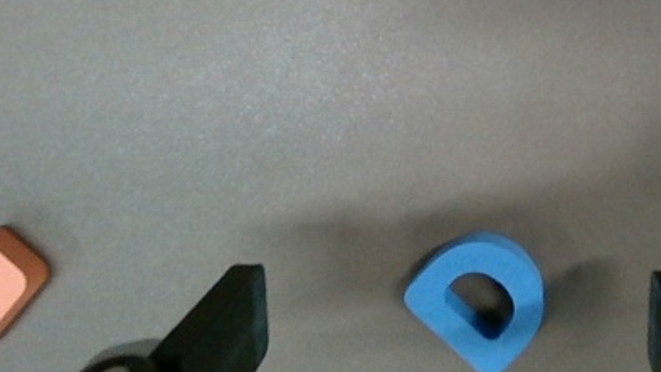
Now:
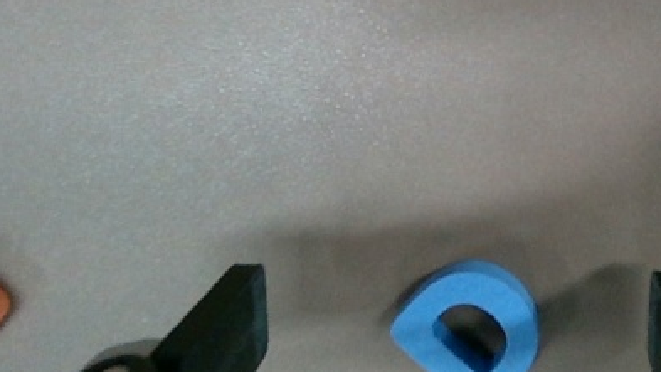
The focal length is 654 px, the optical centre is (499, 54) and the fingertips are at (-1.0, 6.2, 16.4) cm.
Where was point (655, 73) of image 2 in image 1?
[654, 55]
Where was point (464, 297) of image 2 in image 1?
[474, 266]
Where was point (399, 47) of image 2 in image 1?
[413, 32]
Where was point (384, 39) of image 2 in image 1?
[400, 24]
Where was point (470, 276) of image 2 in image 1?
[479, 246]
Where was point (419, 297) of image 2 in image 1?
[431, 265]
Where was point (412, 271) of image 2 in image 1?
[426, 242]
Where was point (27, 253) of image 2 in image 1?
[64, 224]
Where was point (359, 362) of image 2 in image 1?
[374, 328]
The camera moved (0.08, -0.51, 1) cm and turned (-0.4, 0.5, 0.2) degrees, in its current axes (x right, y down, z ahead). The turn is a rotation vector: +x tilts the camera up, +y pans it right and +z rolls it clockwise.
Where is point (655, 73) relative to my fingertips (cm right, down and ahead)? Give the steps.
Same point in image 1: (654, 55)
Lens distortion: small
Corrected for the turn = (654, 55) rotated by (0.4, -0.5, -0.2) degrees = (648, 50)
Parallax in y = 50 - 73 = -23 px
Pixels from centre = 50 - 54 = -4 px
Depth = (focal length * move down - pixels from centre * move ahead) / parallax = (654 * (-0.51) - (-4) * 1) / (-23) = (-333.54 - (-4)) / (-23) = -329.54 / (-23) = 14.3 cm
Right of the camera = (x - centre x) * depth / focal length = (655 - 499) * 14.3 / 654 = 3.4 cm
Down from the camera = (y - centre y) * depth / focal length = (73 - 54) * 14.3 / 654 = 0.4 cm
From the fingertips = (right, down, depth) - fingertips = (3.4, 0.4, 14.3) - (-1.0, 6.2, 16.4) = (4.4, -5.8, -2.1) cm
Would closing now pinch that exact spot? no
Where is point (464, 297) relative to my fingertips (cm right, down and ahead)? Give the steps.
Same point in image 1: (474, 266)
Lens distortion: small
Corrected for the turn = (474, 266) rotated by (0.4, -0.5, -0.2) degrees = (469, 261)
Parallax in y = 261 - 297 = -36 px
Pixels from centre = 261 - 54 = 207 px
Depth = (focal length * move down - pixels from centre * move ahead) / parallax = (654 * (-0.51) - 207 * 1) / (-36) = (-333.54 - 207) / (-36) = -540.54 / (-36) = 15.0 cm
Right of the camera = (x - centre x) * depth / focal length = (464 - 499) * 15.0 / 654 = -0.8 cm
Down from the camera = (y - centre y) * depth / focal length = (297 - 54) * 15.0 / 654 = 5.6 cm
From the fingertips = (right, down, depth) - fingertips = (-0.8, 5.6, 15.0) - (-1.0, 6.2, 16.4) = (0.2, -0.6, -1.4) cm
Would closing now pinch that exact spot? yes
